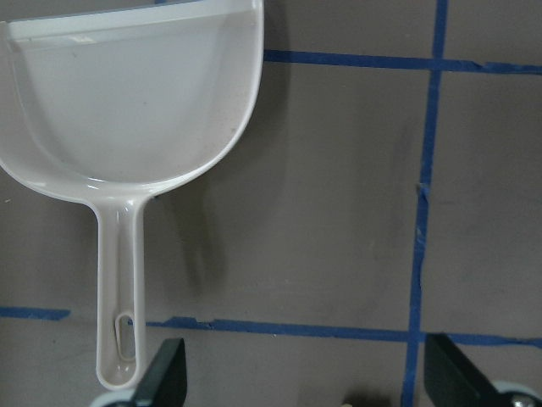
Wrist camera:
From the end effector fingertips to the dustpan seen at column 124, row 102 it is 271 millimeters.
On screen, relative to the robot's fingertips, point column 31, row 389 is lower.
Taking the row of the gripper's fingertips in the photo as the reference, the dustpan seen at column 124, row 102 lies above it.
